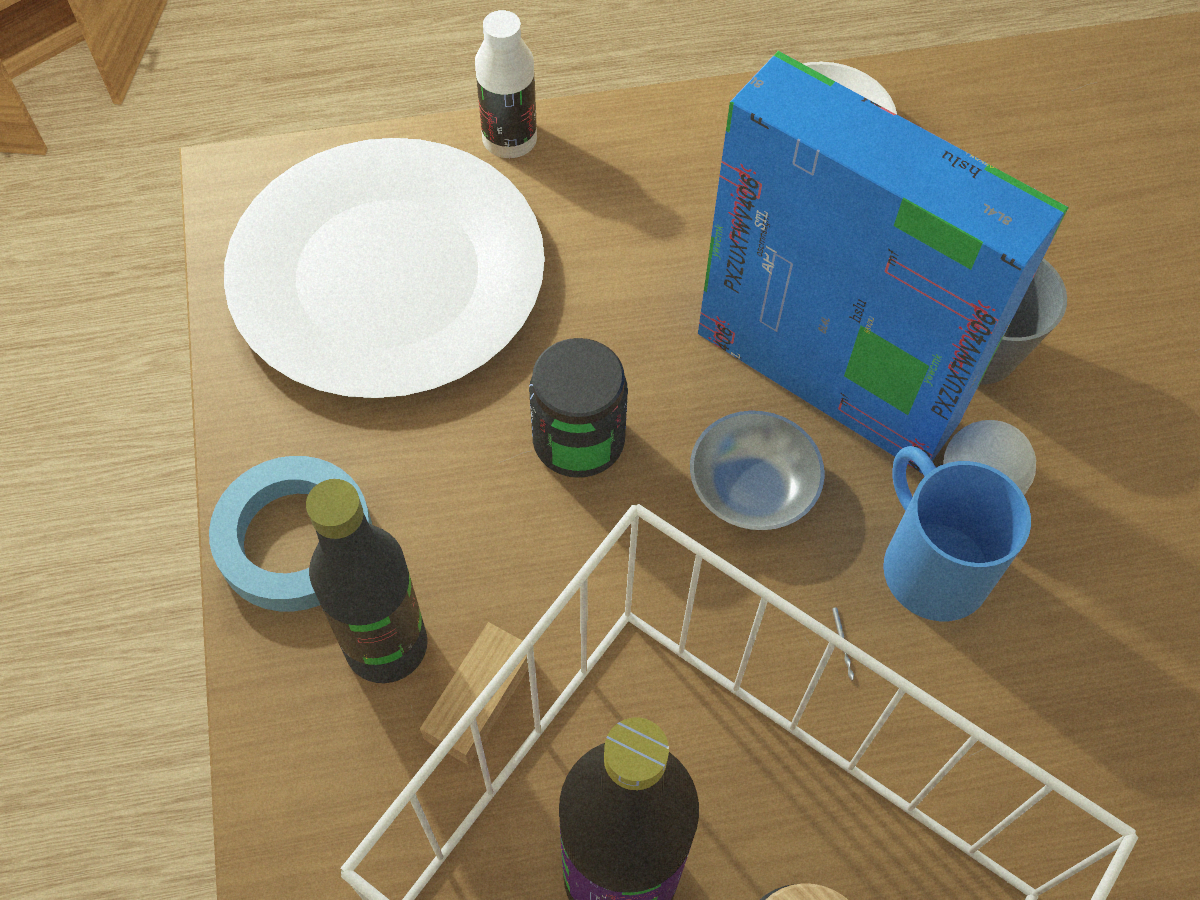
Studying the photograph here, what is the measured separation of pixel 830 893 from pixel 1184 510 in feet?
1.508

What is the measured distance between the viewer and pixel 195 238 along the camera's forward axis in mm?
1126

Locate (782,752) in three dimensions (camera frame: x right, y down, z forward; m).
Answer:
(0.127, 0.210, 0.923)

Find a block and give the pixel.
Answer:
(468, 689)

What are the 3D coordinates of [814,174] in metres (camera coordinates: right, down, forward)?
(0.137, -0.176, 0.848)

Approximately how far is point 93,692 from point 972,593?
1304 mm

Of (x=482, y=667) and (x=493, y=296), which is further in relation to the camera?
(x=493, y=296)

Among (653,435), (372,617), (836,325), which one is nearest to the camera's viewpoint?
(372,617)

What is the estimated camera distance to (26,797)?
1728 mm

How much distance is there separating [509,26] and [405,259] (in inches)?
8.15

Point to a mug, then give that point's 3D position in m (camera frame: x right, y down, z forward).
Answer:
(960,527), at (0.270, 0.058, 0.996)

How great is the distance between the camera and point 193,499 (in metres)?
1.935

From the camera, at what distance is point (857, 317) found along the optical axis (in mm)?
931

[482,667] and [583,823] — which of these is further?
[482,667]

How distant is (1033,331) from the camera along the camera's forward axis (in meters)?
1.048

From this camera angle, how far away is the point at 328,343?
1070 mm

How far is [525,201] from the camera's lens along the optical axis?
3.690ft

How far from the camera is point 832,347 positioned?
38.50 inches

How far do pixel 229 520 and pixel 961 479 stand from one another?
0.529 metres
